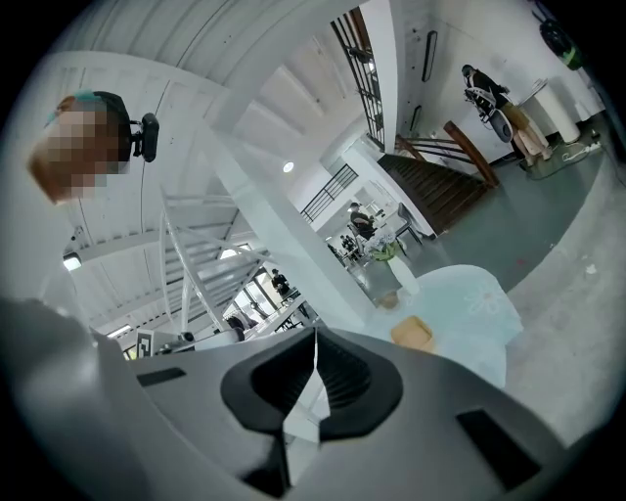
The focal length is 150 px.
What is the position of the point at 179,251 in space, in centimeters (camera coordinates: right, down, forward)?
(-58.5, -0.5, 51.1)

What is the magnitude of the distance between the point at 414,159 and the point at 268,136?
408.0 centimetres

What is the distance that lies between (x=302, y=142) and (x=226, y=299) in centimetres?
529.2

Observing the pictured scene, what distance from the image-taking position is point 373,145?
441.6 cm

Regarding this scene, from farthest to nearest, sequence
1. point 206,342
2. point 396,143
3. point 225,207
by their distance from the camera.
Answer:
point 396,143
point 225,207
point 206,342

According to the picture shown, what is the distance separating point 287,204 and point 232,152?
0.573m

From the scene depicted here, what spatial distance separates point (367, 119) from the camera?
11.801ft

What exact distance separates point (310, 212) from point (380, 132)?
3.853 m

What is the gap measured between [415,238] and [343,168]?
398.4cm

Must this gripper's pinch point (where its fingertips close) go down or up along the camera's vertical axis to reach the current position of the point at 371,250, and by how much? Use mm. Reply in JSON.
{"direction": "up", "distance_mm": 67}

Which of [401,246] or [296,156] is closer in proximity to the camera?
[401,246]

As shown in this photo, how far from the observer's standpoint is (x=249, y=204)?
0.843 meters

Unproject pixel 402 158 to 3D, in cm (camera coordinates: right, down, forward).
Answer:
(266.3, -287.9, 363.2)

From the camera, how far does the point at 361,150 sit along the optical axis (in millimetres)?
2133

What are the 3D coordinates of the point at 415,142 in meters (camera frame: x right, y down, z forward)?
(2.472, -2.720, 2.703)

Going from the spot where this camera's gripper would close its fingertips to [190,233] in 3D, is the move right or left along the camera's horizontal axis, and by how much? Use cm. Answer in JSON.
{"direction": "left", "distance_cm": 61.3}

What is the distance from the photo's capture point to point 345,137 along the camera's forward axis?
471.1cm

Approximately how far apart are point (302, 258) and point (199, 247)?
3.220ft

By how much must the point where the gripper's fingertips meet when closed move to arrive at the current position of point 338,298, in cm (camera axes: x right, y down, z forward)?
(13.3, 18.3, 63.0)

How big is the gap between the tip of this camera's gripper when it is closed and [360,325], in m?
0.741

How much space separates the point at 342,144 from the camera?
4842mm

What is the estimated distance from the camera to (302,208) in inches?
236.90

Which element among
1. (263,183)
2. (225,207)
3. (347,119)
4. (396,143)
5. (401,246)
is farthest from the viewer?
(347,119)

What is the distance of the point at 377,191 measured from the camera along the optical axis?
3652mm

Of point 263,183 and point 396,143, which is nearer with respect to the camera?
point 263,183

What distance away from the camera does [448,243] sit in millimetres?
1578

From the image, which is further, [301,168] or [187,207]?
[301,168]
